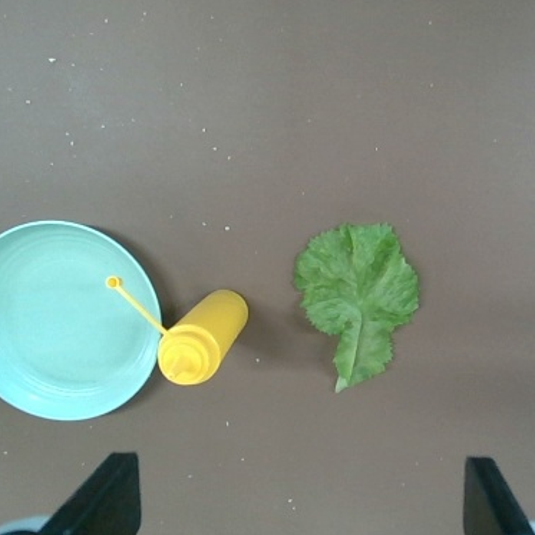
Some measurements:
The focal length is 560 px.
When passing the yellow squeeze bottle at pixel x=198, y=343 over to the leaf, does the object travel rightward in the photo?
(A) yes
(B) no
A

If the image is given a quarter turn clockwise, would the yellow squeeze bottle at pixel x=198, y=343 end up below or above the leaf?
(A) above
(B) below
A

